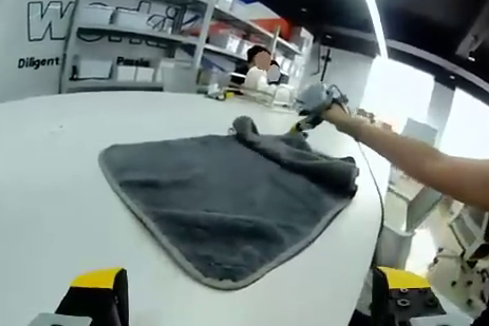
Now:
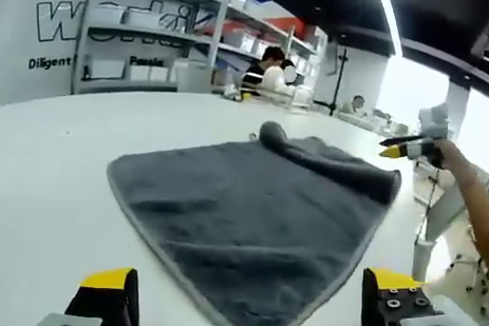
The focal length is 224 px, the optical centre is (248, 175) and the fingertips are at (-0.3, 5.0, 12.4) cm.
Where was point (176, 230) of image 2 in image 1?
[157, 200]
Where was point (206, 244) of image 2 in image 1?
[181, 210]
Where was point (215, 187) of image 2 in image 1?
[194, 170]
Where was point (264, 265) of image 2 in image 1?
[229, 227]
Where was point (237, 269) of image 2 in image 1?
[205, 229]
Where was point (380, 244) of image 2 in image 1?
[343, 222]
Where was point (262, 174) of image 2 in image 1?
[235, 161]
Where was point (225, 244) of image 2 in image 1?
[197, 210]
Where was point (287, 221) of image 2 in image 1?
[253, 197]
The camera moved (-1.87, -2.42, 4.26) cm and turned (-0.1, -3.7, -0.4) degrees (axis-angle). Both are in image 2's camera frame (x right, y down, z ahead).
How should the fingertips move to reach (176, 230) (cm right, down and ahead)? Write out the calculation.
Same point in image 1: (157, 200)
Lens distortion: small
Corrected for the turn = (157, 200) rotated by (0.1, 3.7, 0.4) degrees = (173, 198)
Parallax in y = 198 - 230 = -32 px
Pixels from centre = 198 - 175 = 23 px
Depth = (focal length * move down - pixels from centre * move ahead) / parallax = (224 * (-2.42) - 23 * 4.26) / (-32) = (-542.08 - 97.98) / (-32) = -640.06 / (-32) = 20.0 cm
Right of the camera ~ -6.8 cm
Down from the camera ~ 5.2 cm
From the fingertips = (right, down, depth) - fingertips = (-6.8, 5.2, 20.0) - (-0.3, 5.0, 12.4) = (-6.5, 0.2, 7.6) cm
Is that point where the fingertips would close? no
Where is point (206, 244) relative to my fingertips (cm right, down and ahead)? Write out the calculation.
Same point in image 1: (181, 210)
Lens distortion: small
Corrected for the turn = (181, 210) rotated by (0.1, 3.7, 0.4) degrees = (196, 209)
Parallax in y = 209 - 244 = -35 px
Pixels from centre = 209 - 175 = 34 px
Depth = (focal length * move down - pixels from centre * move ahead) / parallax = (224 * (-2.42) - 34 * 4.26) / (-35) = (-542.08 - 144.84) / (-35) = -686.92 / (-35) = 19.6 cm
Right of the camera ~ -3.8 cm
Down from the camera ~ 6.3 cm
From the fingertips = (right, down, depth) - fingertips = (-3.8, 6.3, 19.6) - (-0.3, 5.0, 12.4) = (-3.5, 1.3, 7.2) cm
Is that point where the fingertips would close? no
